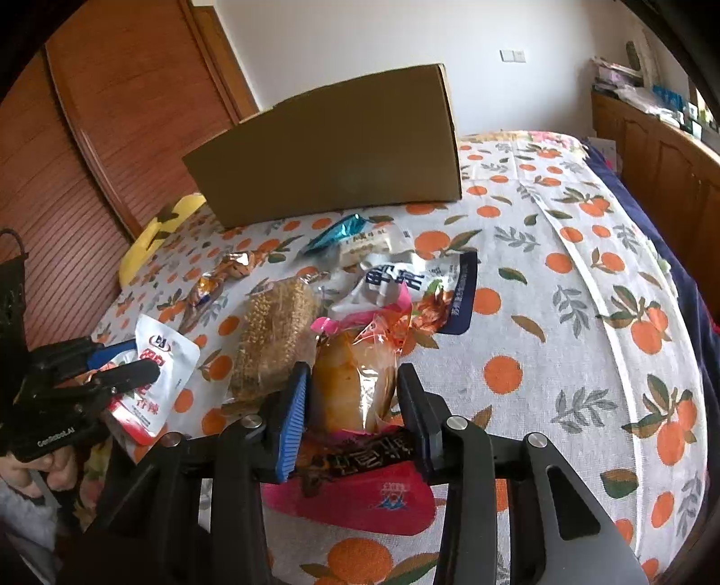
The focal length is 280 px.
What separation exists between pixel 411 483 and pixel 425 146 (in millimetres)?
225

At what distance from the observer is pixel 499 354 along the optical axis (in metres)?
0.12

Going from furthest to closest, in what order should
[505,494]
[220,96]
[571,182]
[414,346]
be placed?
[220,96] → [571,182] → [414,346] → [505,494]

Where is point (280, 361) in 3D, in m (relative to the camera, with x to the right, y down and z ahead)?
(-0.037, 0.032, 0.137)

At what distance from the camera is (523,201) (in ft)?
0.66

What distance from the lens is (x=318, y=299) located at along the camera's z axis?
18.6 centimetres

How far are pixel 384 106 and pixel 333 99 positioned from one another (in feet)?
0.14

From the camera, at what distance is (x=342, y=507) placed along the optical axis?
9.0cm

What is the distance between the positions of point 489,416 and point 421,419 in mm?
50

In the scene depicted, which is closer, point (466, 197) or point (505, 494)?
point (505, 494)

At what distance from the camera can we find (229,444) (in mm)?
65

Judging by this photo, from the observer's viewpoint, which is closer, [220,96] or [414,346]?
[414,346]

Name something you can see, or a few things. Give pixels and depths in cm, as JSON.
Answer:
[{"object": "brown bun-like snack", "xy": [356, 383], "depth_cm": 10.2}]

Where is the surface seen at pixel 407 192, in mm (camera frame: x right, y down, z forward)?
(49, -96, 235)

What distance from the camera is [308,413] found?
105mm

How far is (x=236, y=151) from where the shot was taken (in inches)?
9.46

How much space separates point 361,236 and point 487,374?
130mm

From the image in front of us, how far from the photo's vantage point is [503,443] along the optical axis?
0.07m
